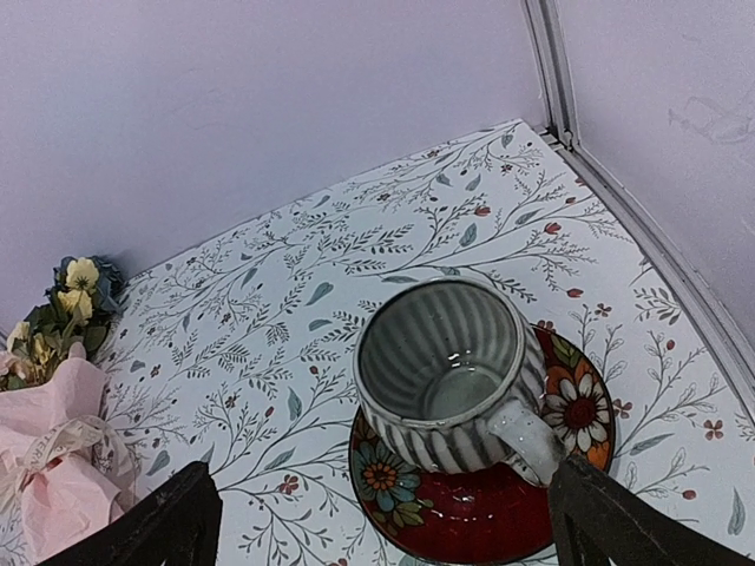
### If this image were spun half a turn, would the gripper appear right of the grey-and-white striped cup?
yes

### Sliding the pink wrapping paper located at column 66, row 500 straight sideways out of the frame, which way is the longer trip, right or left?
right

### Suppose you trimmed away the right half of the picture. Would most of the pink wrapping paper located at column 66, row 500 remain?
yes

